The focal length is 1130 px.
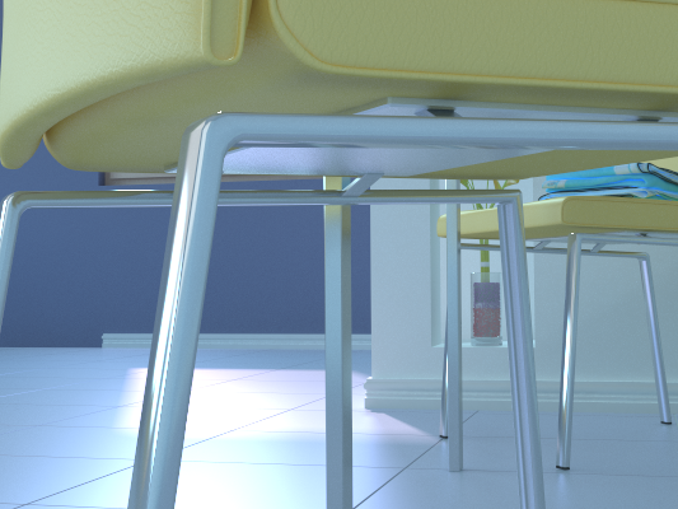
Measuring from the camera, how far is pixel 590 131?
44 cm

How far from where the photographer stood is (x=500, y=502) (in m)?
1.33

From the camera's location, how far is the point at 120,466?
1.63 meters

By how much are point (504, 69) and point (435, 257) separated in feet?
6.61

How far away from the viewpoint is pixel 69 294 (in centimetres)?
501

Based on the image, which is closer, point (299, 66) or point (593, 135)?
point (299, 66)

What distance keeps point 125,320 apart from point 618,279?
307 centimetres

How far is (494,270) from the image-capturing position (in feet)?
8.83

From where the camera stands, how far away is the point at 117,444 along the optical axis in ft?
6.09

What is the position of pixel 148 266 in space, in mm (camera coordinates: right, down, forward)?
(-830, 53, 4918)

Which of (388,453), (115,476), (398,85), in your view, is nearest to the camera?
(398,85)

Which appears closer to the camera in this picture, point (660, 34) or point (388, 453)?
point (660, 34)

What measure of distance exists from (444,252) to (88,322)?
8.71 feet

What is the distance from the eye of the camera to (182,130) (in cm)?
54

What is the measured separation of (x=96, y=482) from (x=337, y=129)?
119cm

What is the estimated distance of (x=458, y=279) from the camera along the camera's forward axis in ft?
5.13

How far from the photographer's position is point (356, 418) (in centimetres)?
221

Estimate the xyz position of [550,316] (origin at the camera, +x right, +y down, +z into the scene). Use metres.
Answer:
(0.43, 0.13, 2.30)

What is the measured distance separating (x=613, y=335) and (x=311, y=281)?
2546 millimetres

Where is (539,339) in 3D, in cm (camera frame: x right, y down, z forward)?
(41, 17, 231)

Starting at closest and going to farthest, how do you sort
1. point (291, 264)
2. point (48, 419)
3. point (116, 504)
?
point (116, 504) → point (48, 419) → point (291, 264)

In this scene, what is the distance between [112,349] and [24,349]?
1.30 ft
